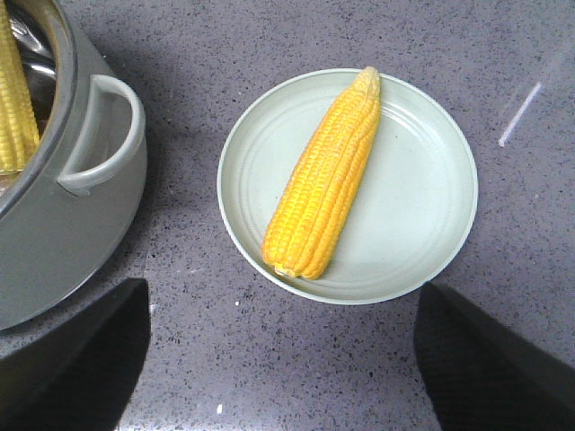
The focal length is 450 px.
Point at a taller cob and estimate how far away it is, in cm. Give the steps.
Location: (304, 228)
Edges: (299, 159), (358, 183)
Apparent size = √((358 − 299)² + (183 − 159)²) = 64 px
Physical size ≈ 4.6 cm
Distance = focal length × physical size ÷ apparent size = 450 × 4.6 ÷ 64 = 32.3 cm
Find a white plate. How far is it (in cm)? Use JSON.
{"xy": [408, 224], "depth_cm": 34.6}
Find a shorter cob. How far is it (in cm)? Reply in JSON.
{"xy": [19, 127], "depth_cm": 29.8}
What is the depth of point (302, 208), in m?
0.307
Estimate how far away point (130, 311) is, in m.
0.107
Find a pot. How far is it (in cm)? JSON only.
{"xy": [68, 208], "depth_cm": 26.6}
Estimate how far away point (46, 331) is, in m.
0.341
